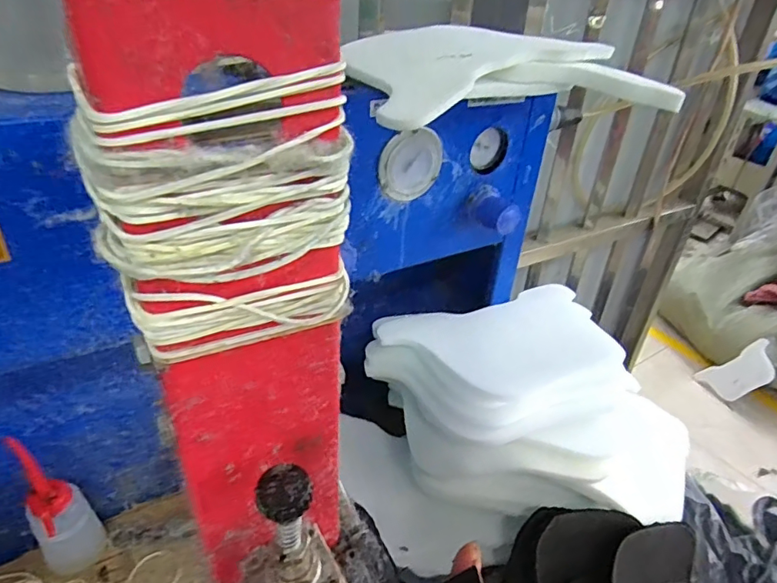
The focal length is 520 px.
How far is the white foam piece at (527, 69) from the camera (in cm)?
37.8
